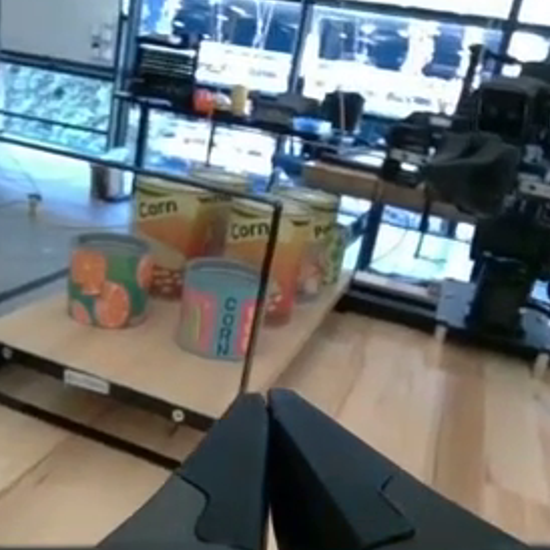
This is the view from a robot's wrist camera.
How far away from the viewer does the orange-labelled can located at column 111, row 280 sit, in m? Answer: 0.478 meters
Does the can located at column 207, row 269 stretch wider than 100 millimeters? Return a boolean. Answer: False
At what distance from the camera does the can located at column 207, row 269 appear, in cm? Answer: 48.6 centimeters
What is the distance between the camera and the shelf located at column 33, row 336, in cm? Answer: 45.5 centimeters
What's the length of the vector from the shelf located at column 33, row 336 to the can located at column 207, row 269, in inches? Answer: 5.3 inches
